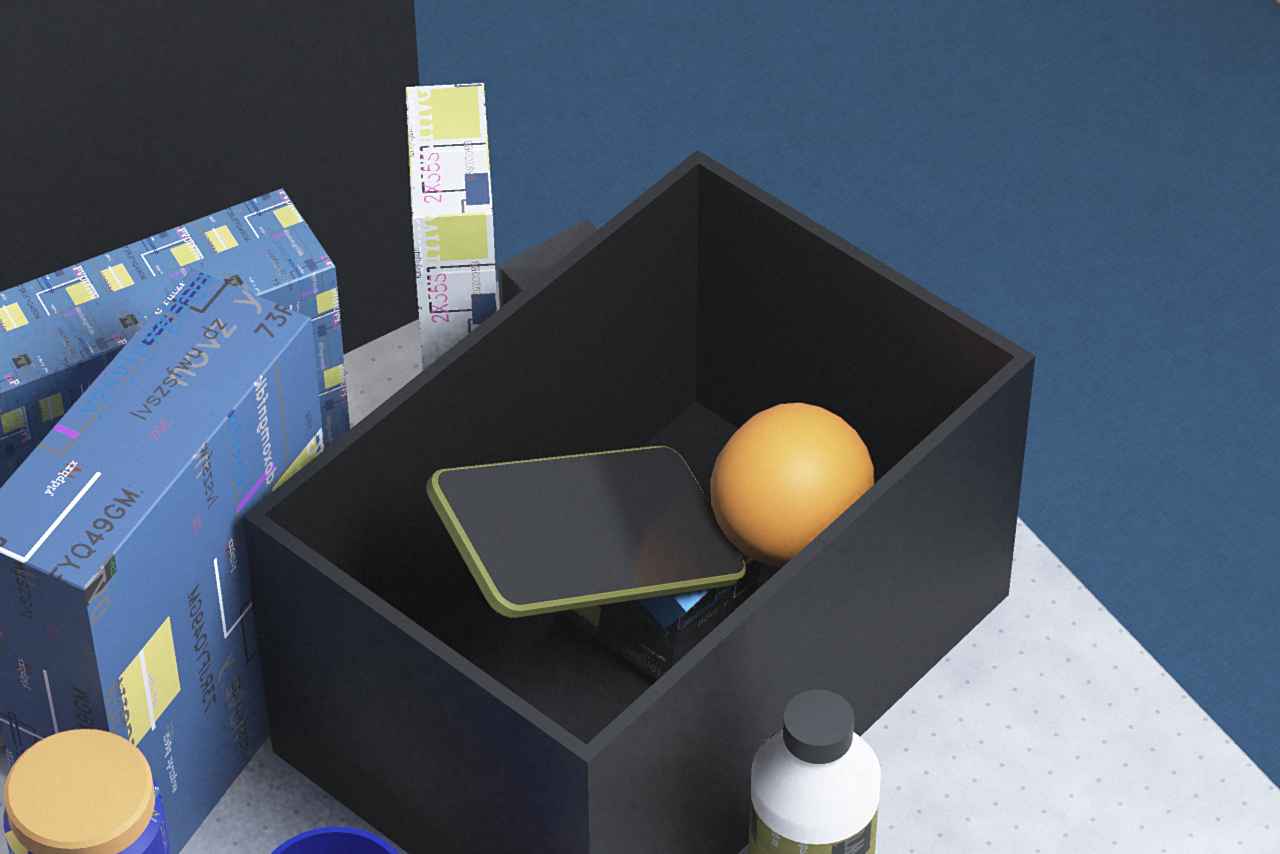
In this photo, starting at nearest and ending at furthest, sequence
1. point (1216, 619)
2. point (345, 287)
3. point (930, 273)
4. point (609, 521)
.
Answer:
point (609, 521) < point (345, 287) < point (1216, 619) < point (930, 273)

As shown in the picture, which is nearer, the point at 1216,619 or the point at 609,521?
the point at 609,521

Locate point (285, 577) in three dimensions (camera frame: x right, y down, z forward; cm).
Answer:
(-15.4, 6.5, 163.3)

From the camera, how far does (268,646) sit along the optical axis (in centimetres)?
168.7

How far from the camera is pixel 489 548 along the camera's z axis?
5.308 feet

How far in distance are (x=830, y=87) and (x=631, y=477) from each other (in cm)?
174.7

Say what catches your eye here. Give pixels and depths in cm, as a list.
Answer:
- box [450,213]: 173.0 cm
- bottle [814,783]: 160.7 cm

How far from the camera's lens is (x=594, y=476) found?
168.9cm

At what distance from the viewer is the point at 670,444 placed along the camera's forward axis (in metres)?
1.875

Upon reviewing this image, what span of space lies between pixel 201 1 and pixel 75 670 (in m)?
0.681

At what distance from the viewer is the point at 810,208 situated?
3.308 m

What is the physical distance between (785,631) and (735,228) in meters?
0.238

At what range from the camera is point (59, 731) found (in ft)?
5.324

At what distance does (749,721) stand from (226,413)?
26.6 cm

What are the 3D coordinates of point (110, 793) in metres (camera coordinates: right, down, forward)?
(-0.219, 0.152, 1.560)

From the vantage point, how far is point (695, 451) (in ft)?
6.141

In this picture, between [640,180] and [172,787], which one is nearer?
[172,787]

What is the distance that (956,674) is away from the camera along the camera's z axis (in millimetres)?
1782
